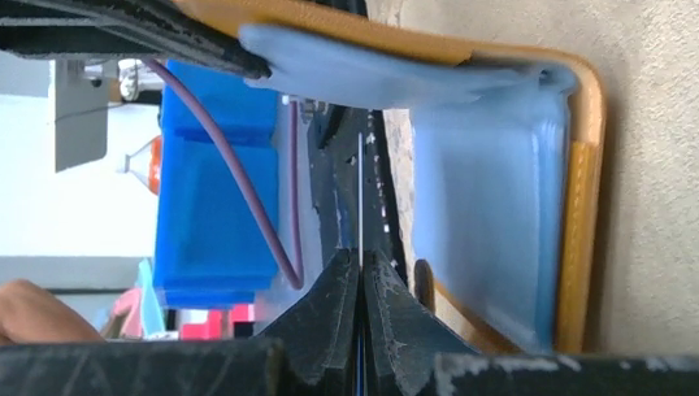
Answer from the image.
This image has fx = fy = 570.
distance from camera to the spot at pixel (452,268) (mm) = 184
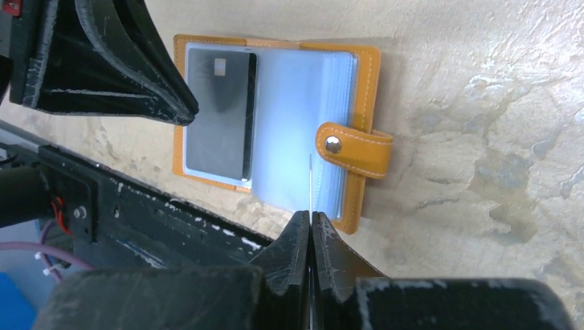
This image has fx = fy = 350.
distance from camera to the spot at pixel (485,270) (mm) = 177
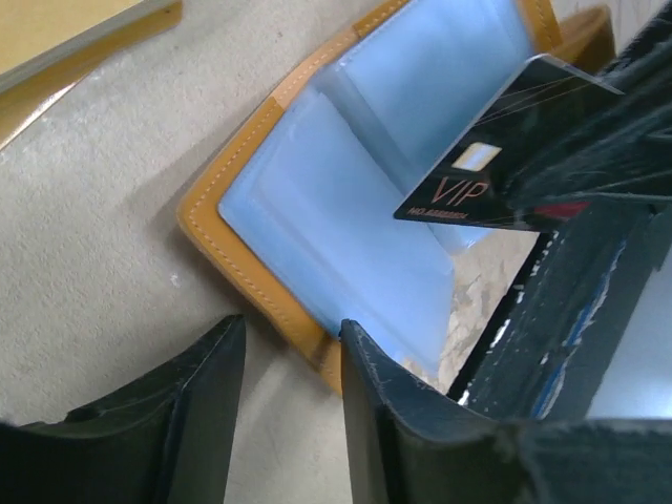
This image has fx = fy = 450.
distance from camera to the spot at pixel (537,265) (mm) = 256
